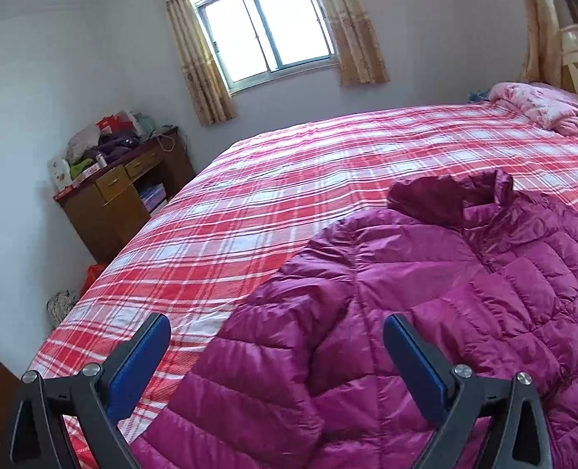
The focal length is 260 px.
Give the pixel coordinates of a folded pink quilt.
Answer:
(548, 114)

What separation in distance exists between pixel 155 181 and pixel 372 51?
2.037 m

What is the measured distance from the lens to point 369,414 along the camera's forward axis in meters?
0.134

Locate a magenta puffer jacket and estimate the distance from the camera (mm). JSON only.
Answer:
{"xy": [418, 287], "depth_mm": 220}

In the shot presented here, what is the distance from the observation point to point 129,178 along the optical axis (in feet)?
5.279

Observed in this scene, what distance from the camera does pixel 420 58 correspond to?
144.1 cm

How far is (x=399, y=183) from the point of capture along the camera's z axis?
0.330m

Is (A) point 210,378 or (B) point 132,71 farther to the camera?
(B) point 132,71

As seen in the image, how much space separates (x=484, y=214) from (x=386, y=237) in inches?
5.76

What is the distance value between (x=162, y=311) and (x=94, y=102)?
2499 mm

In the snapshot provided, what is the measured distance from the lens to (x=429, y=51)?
137.8 centimetres

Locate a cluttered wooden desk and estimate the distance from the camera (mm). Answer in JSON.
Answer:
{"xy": [122, 200], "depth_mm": 1526}

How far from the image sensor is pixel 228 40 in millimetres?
1728

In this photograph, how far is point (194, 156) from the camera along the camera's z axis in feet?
7.760

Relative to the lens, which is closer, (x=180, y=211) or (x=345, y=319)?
(x=345, y=319)

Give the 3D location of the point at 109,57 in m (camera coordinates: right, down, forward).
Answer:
(-1.829, -1.868, 1.718)

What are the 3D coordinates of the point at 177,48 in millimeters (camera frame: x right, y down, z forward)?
(-935, -1611, 1653)

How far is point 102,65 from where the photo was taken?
1.673 m

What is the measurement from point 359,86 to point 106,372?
213.5 centimetres

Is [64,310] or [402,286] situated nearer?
[402,286]

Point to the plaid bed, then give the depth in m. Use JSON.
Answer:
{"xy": [314, 171], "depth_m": 0.613}

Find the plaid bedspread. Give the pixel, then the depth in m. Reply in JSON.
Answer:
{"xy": [273, 186], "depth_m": 0.598}
